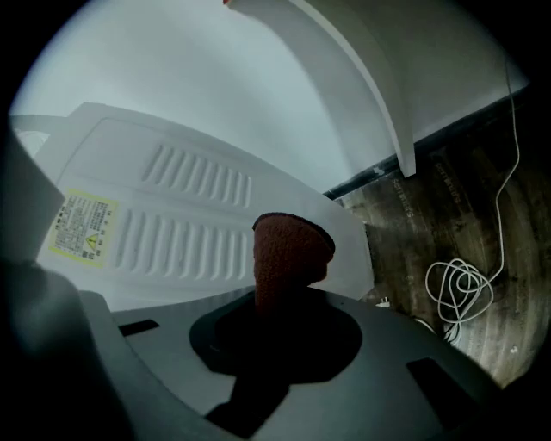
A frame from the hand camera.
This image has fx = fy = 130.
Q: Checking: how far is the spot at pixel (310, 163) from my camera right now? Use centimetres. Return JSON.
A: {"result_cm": 44.5}
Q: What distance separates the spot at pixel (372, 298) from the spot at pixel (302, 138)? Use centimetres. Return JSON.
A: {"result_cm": 64.5}
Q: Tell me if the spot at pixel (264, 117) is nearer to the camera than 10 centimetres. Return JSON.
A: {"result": false}
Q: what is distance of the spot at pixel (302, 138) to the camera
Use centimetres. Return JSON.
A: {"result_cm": 35.0}
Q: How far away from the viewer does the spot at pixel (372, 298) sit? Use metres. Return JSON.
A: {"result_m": 0.414}
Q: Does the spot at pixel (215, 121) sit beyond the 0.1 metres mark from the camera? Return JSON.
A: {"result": true}
